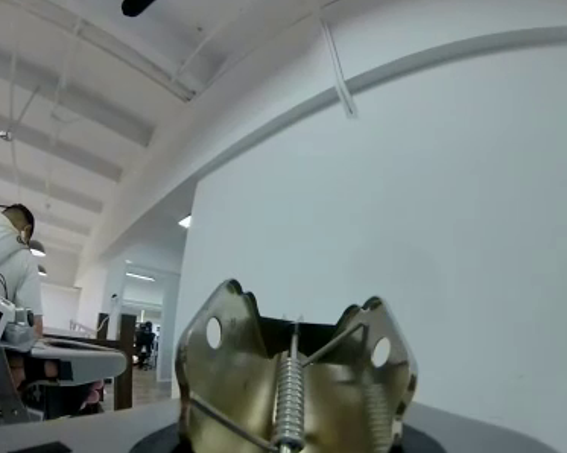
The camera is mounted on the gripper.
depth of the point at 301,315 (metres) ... 0.659
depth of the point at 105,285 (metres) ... 3.955
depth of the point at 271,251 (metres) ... 0.845
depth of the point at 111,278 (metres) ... 4.136
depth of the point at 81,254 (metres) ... 5.453
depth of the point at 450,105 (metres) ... 0.616
